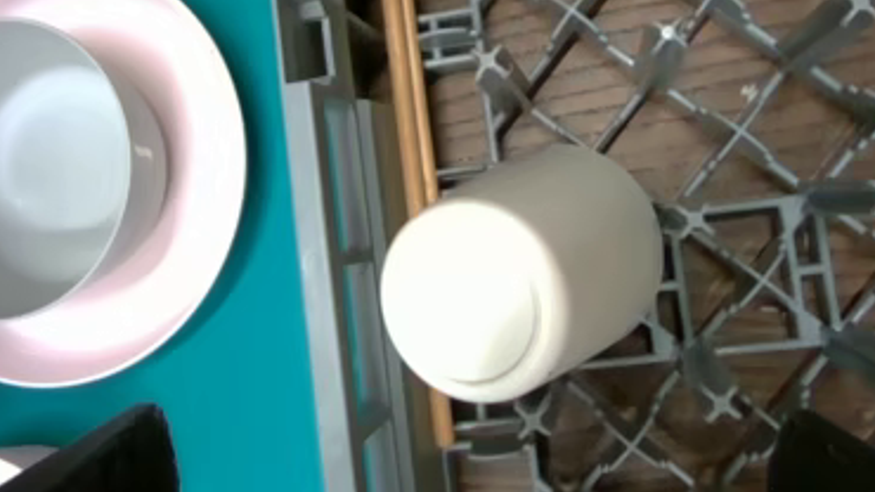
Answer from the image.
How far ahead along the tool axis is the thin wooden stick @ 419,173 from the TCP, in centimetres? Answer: About 19.4 centimetres.
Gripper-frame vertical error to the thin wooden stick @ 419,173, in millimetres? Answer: The gripper's vertical error to the thin wooden stick @ 419,173, expressed in its own frame, is 53 millimetres down.
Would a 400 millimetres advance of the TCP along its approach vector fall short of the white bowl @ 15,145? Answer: no
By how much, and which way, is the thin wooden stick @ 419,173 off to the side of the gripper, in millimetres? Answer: For the thin wooden stick @ 419,173: 20 millimetres to the left.
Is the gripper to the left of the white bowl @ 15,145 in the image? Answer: no
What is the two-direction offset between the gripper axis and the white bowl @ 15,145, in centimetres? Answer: Aligning the claw with the white bowl @ 15,145 in the end effector's frame takes 20.8 centimetres to the left and 6.4 centimetres down.
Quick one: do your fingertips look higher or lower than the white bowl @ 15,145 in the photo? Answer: In the photo, the fingertips appear lower than the white bowl @ 15,145.
